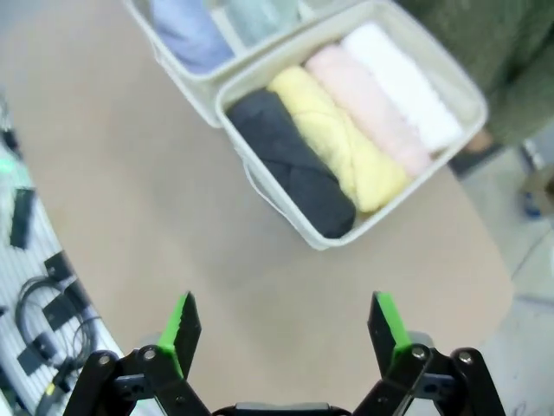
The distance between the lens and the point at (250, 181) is 44.8 centimetres.
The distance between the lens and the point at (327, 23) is 33.8 centimetres.
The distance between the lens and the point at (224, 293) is 43.7 centimetres.
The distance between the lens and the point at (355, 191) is 36.7 centimetres.
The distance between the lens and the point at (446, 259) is 44.4 centimetres.
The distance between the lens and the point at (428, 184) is 45.4 centimetres.
